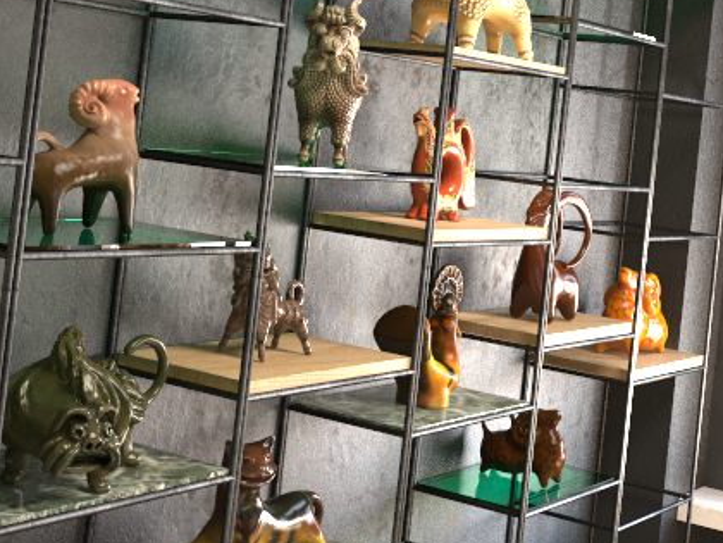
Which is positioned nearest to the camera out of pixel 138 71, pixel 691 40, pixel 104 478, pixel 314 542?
pixel 104 478

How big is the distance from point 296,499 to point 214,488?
176 mm

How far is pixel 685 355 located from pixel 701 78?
2.38 feet

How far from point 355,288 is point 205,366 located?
67 centimetres

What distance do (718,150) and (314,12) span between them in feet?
6.58

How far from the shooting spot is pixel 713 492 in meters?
4.29

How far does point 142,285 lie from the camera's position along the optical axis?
8.16 feet

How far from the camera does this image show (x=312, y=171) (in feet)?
7.80

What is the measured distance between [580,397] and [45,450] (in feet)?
7.44

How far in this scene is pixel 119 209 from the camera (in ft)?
7.06

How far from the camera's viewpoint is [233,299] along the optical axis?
8.25 ft

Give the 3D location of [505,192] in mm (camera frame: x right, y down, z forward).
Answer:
(331, -182, 3505)

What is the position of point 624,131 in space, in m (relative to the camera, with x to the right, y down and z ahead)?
(0.70, -0.37, 4.03)

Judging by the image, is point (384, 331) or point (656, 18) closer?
point (384, 331)

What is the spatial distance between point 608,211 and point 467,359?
0.77 meters

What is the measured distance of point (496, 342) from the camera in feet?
10.5

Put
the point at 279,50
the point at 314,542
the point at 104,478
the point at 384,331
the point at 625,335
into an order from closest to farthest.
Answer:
the point at 104,478 < the point at 279,50 < the point at 314,542 < the point at 384,331 < the point at 625,335

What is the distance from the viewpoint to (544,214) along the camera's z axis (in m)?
3.31

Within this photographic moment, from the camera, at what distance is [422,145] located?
114 inches

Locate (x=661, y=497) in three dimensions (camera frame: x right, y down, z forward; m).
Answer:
(0.79, 0.58, 4.10)

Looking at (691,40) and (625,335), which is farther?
(691,40)

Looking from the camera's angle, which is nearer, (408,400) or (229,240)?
(229,240)

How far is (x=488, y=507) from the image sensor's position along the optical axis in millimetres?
3225
